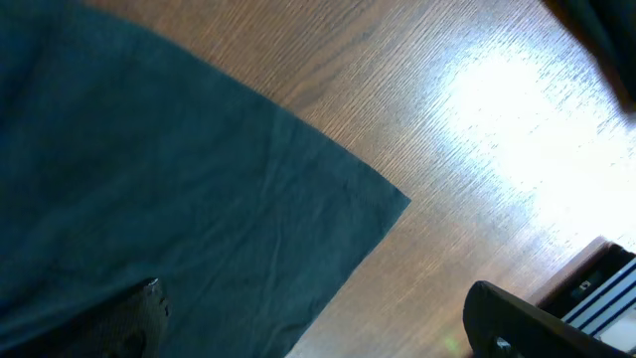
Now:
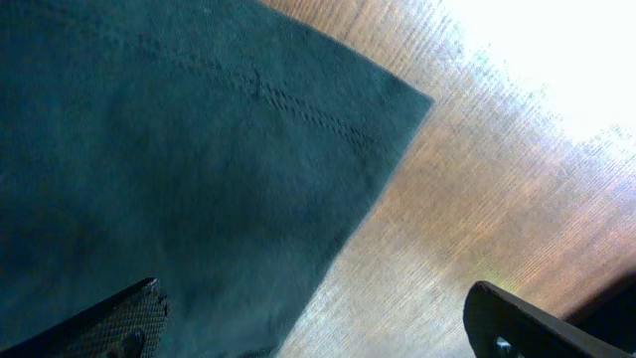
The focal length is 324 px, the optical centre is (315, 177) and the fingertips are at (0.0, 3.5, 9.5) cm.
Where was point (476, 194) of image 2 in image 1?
[428, 249]
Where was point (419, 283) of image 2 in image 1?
[394, 298]
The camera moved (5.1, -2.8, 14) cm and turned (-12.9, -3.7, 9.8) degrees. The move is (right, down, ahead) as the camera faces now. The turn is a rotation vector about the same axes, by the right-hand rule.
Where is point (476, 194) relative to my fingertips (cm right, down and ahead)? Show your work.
Same point in image 1: (428, 249)
Lens distortion: small
Corrected for the turn = (428, 249) rotated by (12.9, 3.7, -9.8) degrees = (454, 154)
Parallax in y = 154 - 194 = -40 px
Pixels from centre = 154 - 177 = -23 px
Depth = (focal length * move down - pixels from centre * move ahead) / parallax = (324 * (-2.8) - (-23) * 14) / (-40) = (-907.2 - (-322)) / (-40) = -585.2 / (-40) = 14.6 cm
Right of the camera = (x - centre x) * depth / focal length = (476 - 315) * 14.6 / 324 = 7.3 cm
Down from the camera = (y - centre y) * depth / focal length = (194 - 177) * 14.6 / 324 = 0.8 cm
Offset = (right, down, depth) - fingertips = (7.3, 0.8, 14.6) - (0.0, 3.5, 9.5) = (7.3, -2.7, 5.1) cm
Is that point where the fingertips would close? no
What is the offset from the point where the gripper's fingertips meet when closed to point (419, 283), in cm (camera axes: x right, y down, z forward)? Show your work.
Same point in image 1: (394, 298)
Lens distortion: small
Corrected for the turn = (394, 298) rotated by (12.9, 3.7, -9.8) degrees = (425, 206)
Parallax in y = 206 - 283 = -77 px
Pixels from centre = 206 - 177 = 29 px
Depth = (focal length * move down - pixels from centre * move ahead) / parallax = (324 * (-2.8) - 29 * 14) / (-77) = (-907.2 - 406) / (-77) = -1313.2 / (-77) = 17.1 cm
Right of the camera = (x - centre x) * depth / focal length = (419 - 315) * 17.1 / 324 = 5.5 cm
Down from the camera = (y - centre y) * depth / focal length = (283 - 177) * 17.1 / 324 = 5.6 cm
Offset = (right, down, depth) - fingertips = (5.5, 5.6, 17.1) - (0.0, 3.5, 9.5) = (5.5, 2.1, 7.6) cm
Is that point where the fingertips would close? no
